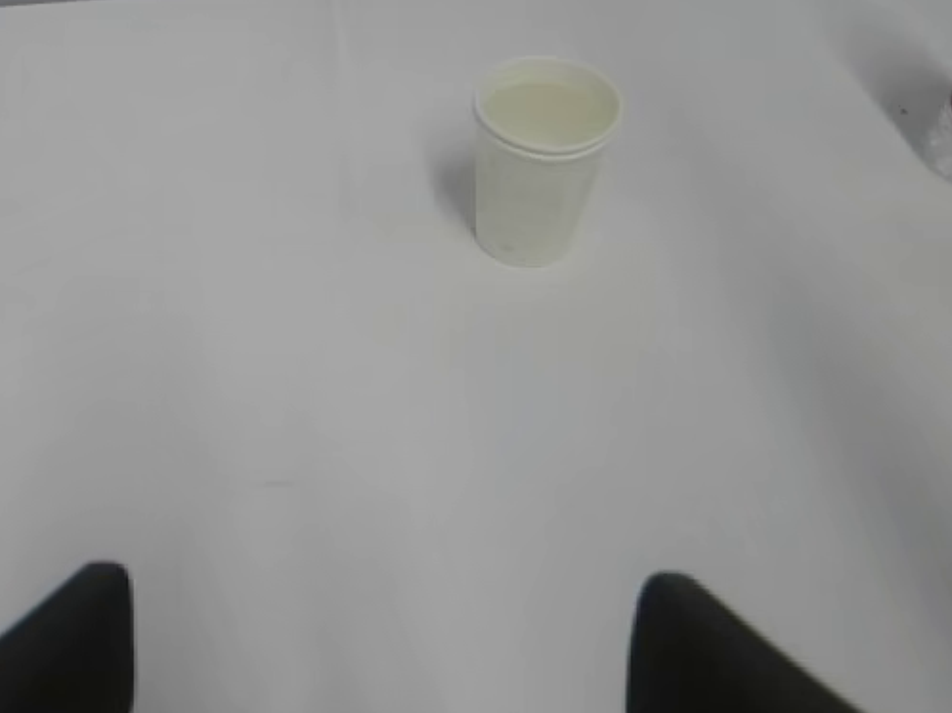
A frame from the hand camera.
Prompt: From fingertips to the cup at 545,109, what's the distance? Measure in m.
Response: 0.390

